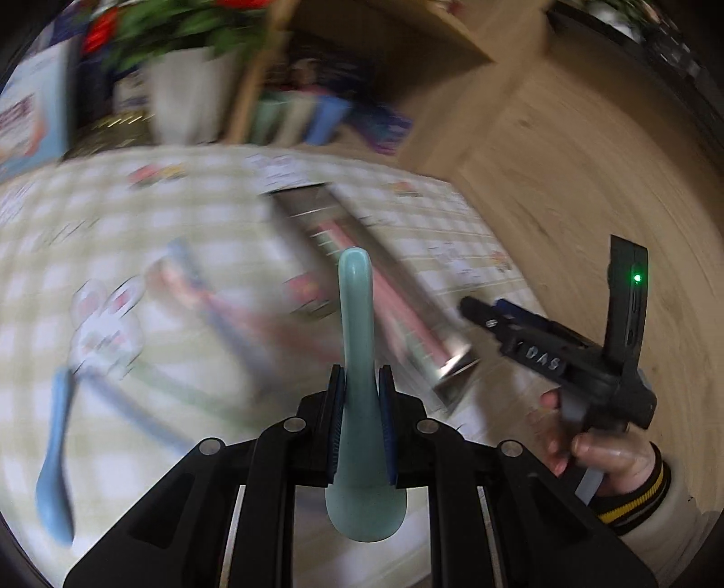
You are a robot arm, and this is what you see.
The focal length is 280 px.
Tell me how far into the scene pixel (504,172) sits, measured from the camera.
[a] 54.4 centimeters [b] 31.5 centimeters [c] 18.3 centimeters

a

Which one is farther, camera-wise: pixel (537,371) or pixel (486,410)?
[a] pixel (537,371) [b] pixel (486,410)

b

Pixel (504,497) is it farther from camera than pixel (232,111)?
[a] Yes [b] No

b

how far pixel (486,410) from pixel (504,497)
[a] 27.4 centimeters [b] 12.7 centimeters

a

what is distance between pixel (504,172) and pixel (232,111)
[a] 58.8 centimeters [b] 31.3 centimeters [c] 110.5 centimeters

a

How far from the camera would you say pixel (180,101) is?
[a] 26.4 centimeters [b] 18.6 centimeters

a

